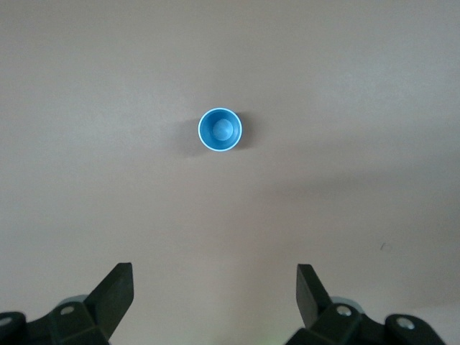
Suppose you drive the end effector forward by 70 centimeters. Would you still come up short of the blue cup? (yes/no) no
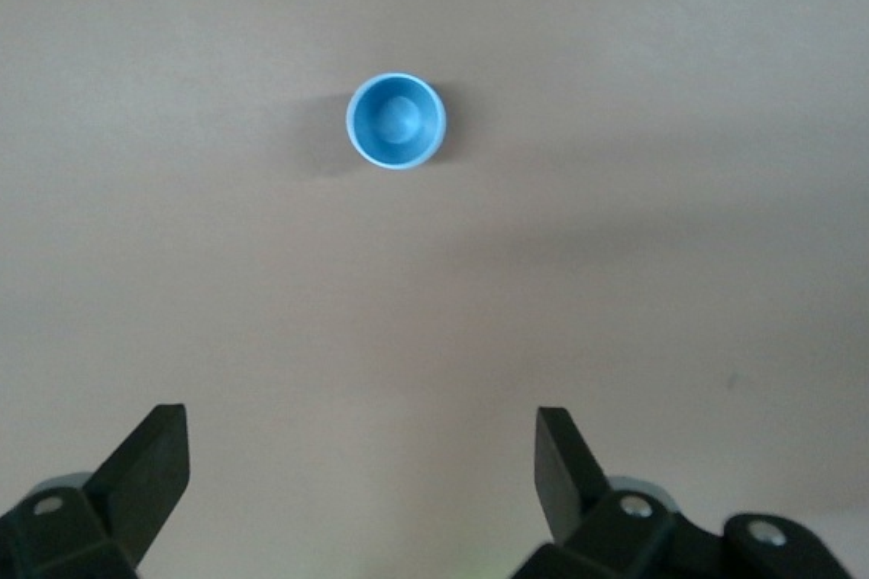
Suppose you drive the end effector forward by 90 centimeters. Would you still come up short of the blue cup? (yes/no) no
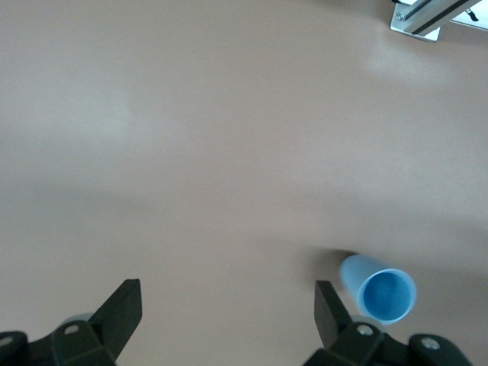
Suppose you drive the end effector forward by 60 centimeters. Would you still come up short of the blue cup? (yes/no) no
